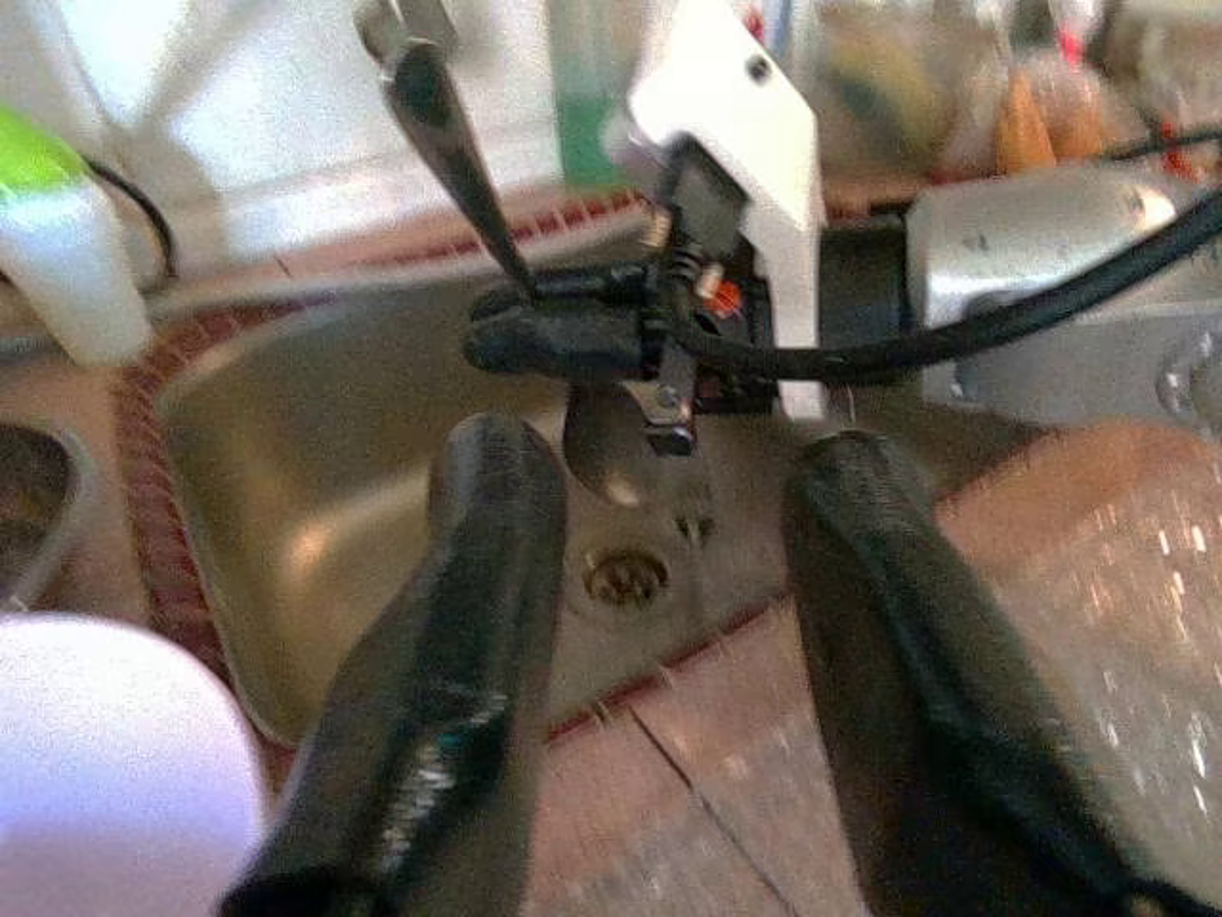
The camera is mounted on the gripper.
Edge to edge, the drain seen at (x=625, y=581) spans 5 centimetres.
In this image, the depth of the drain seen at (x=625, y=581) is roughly 47 centimetres.
